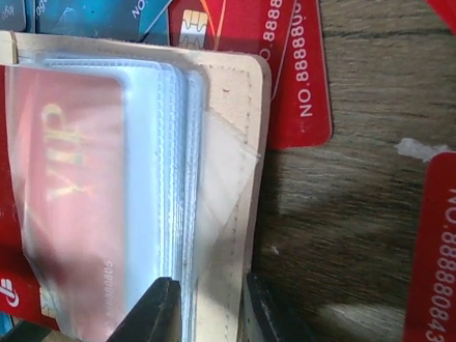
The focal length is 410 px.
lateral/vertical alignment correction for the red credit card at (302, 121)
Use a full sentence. Aiming the tool tip at the red credit card at (302, 121) without moving forward requires 1.8 cm right and 4.3 cm up.
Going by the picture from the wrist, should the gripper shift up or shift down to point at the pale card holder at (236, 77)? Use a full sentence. In this camera frame, the fingers aim at the pale card holder at (236, 77) once they move up.
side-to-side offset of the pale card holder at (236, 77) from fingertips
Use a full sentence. The lateral shift required before the jaws line up with the pale card holder at (236, 77) is 0.5 cm right.
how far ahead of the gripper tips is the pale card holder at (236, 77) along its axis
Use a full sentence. Along the tool axis, the pale card holder at (236, 77) sits beyond the tool tip by 1.0 cm.
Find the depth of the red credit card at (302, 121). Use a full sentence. Relative to the camera, the red credit card at (302, 121) sits at a depth of 8.2 cm.
